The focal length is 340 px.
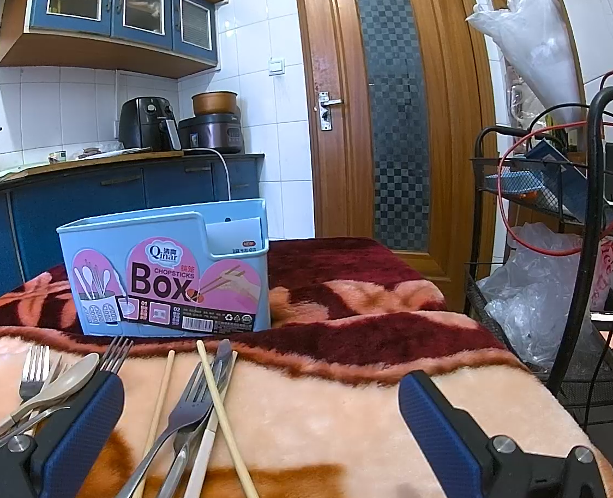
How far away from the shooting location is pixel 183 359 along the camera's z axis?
0.224 metres

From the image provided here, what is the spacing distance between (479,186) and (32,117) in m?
1.508

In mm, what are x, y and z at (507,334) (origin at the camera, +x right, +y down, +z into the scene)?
(245, 94, 341)

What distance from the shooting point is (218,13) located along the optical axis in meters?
1.512

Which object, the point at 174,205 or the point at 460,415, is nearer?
the point at 460,415

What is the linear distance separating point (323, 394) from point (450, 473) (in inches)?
5.09

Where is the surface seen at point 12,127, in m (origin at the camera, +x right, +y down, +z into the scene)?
(-1.096, -0.511, 0.851)

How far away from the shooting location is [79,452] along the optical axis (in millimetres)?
60

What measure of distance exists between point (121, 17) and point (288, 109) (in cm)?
90.5

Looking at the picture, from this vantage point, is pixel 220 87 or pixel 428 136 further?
pixel 220 87

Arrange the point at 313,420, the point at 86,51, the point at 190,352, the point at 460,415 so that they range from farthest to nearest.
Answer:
the point at 86,51, the point at 190,352, the point at 313,420, the point at 460,415

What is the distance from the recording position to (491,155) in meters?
1.268

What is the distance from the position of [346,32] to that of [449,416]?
1.589m

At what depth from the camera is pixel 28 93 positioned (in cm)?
88.9

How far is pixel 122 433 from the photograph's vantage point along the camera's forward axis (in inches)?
5.80

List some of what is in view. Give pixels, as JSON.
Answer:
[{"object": "black wire rack", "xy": [586, 281]}]

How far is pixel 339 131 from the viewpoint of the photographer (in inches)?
55.85

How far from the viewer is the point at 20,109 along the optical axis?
87.0 centimetres
